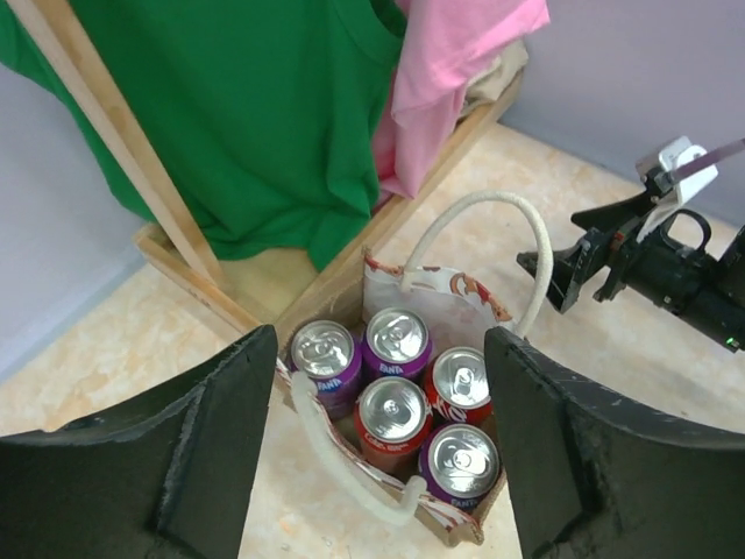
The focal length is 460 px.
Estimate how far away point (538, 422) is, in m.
0.098
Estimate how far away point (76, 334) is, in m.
0.534
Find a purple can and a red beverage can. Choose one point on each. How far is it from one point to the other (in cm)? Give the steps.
Purple can: pixel (397, 344), depth ~ 39.6 cm
Red beverage can: pixel (391, 410), depth ~ 36.5 cm
Offset in the image plane ~ 4.9 cm
Depth offset = 39.6 - 36.5 = 3.1 cm
Total distance = sqrt(offset in the image plane**2 + depth offset**2) = sqrt(4.9**2 + 3.1**2) = 5.8 cm
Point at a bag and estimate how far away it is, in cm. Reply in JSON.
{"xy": [459, 309], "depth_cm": 42.2}
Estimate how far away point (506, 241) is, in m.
0.588
